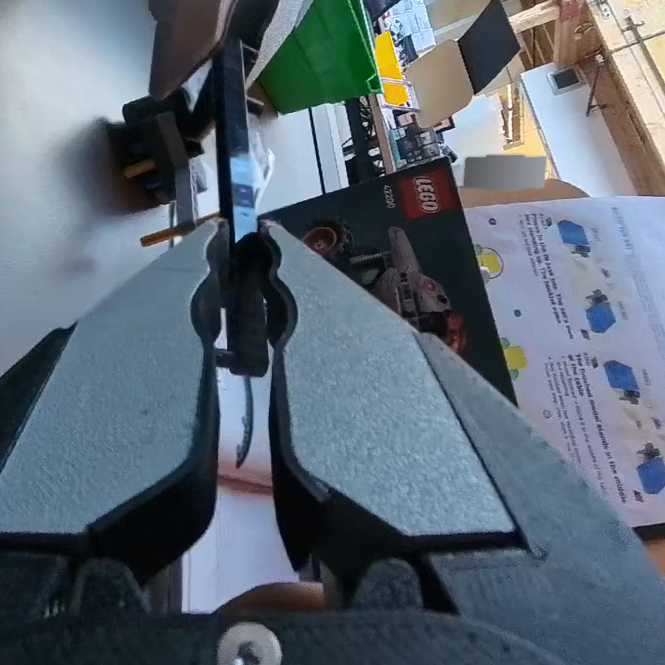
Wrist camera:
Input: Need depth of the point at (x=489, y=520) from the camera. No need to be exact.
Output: Roughly 0.07m.
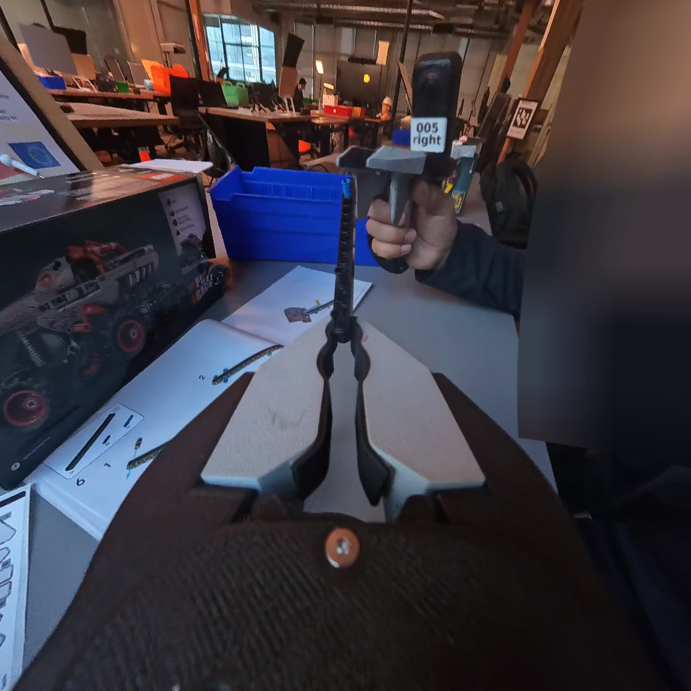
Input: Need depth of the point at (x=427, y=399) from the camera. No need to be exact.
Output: Roughly 0.09m.
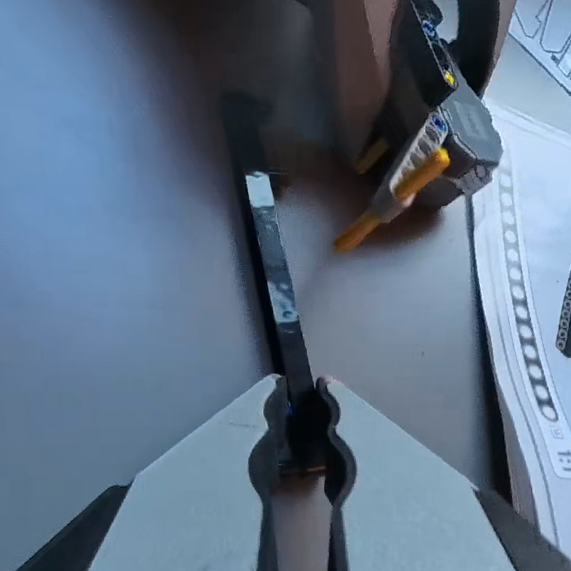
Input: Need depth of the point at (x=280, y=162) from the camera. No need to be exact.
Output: Roughly 0.19m.
